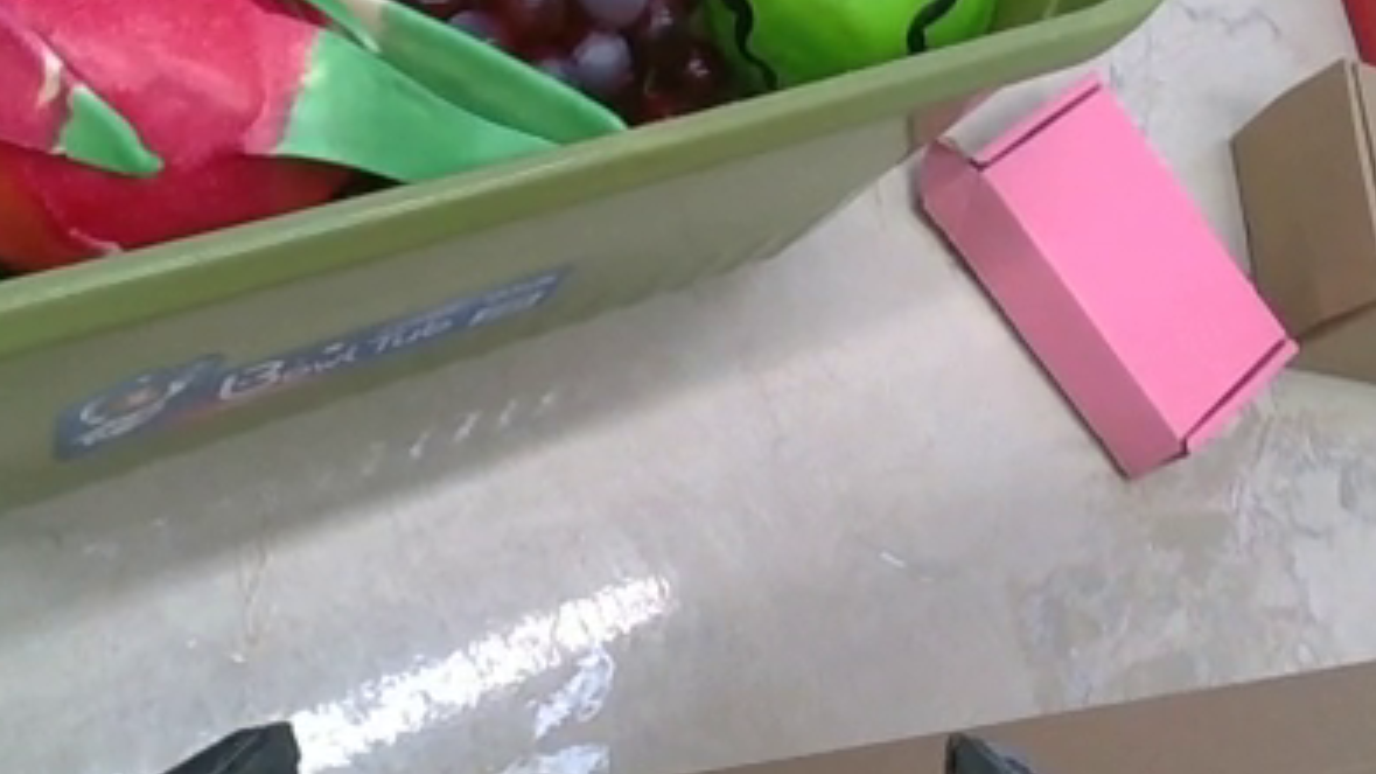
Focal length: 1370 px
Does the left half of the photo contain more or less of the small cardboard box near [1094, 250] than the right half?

Less.

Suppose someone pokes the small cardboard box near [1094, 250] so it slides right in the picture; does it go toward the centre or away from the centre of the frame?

Away from the centre.

